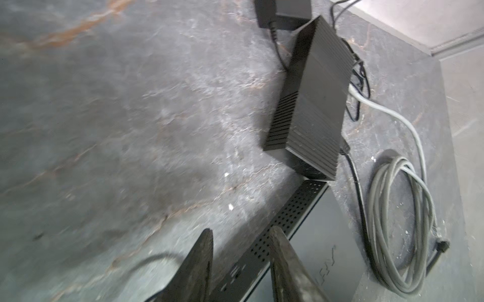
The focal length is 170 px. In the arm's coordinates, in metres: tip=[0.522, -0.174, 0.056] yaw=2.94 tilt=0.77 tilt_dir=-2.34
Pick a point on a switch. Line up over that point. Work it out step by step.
Switch: at (322, 235)
Going straight down, the gripper lands at: (215, 222)
Gap right in the image ≈ 0.091 m
Gap up in the image ≈ -0.016 m
Image right, in the arm's axes = (cos(yaw), sin(yaw)) = (cos(2.94), sin(2.94)) = (-0.980, 0.200)
Image up, in the arm's axes = (-sin(yaw), cos(yaw)) = (-0.200, -0.980)
Move = gap right · image right + gap up · image up = 0.091 · (-0.980, 0.200) + (-0.016) · (-0.200, -0.980) = (-0.086, 0.034) m
Target = tip + move = (0.522, -0.174) + (-0.086, 0.034) = (0.436, -0.140) m
Distance to move = √((-0.086)² + 0.034²) = 0.092 m
Lined up before the move (within 0.02 m)? 0.092 ≥ 0.02, so no
